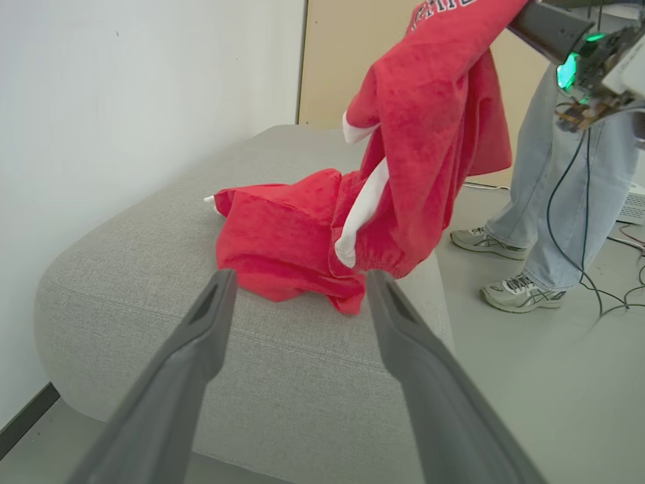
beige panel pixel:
(335, 61)
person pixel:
(531, 188)
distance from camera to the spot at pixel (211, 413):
14.6 in
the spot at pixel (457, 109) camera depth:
7.4 in
